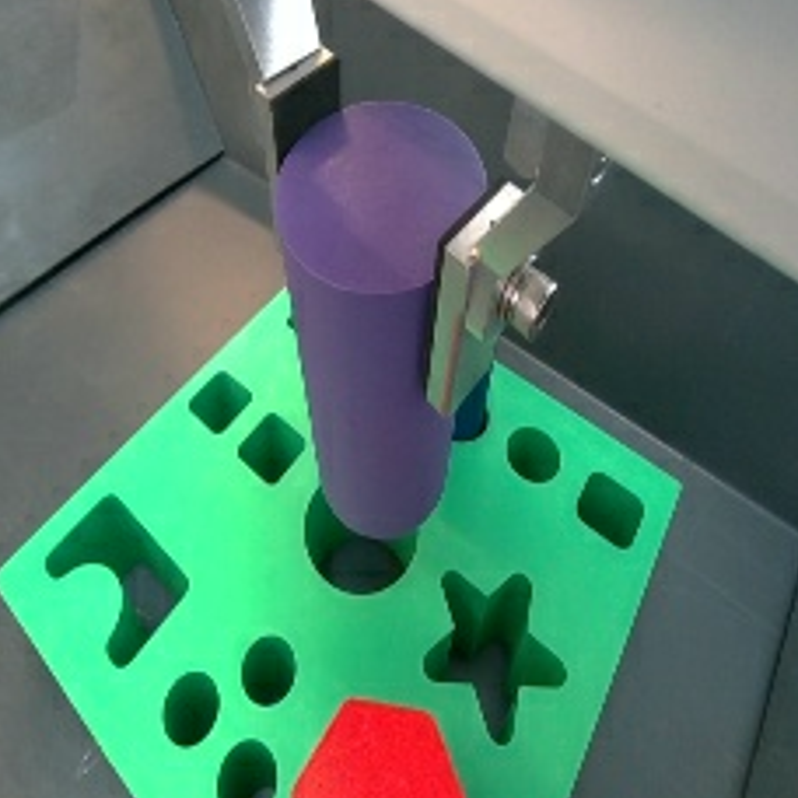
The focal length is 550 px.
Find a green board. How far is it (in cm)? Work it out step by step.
Pixel: (190, 600)
Edges: (60, 507), (599, 705)
Size in the image = sqrt((599 - 60)^2 + (705 - 507)^2) = 574 px
Physical size: about 24.5 cm
Distance = focal length * physical size / size in the image = 550 * 24.5 / 574 = 23.5 cm
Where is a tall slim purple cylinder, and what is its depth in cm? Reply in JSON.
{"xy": [365, 201], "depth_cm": 12.8}
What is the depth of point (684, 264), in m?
0.291
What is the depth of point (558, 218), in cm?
10.3
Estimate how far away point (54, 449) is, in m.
0.340
